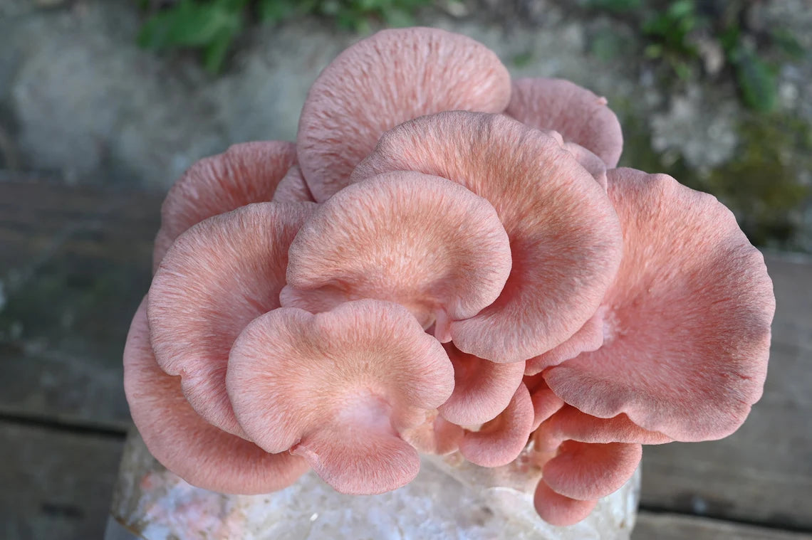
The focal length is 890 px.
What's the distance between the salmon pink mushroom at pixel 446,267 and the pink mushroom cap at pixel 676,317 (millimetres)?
~77 millimetres
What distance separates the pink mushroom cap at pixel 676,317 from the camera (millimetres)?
~285 millimetres
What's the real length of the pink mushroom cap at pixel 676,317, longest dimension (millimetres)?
~77 millimetres
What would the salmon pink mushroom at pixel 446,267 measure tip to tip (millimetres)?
~193 millimetres
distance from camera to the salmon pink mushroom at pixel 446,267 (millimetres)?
~270 millimetres
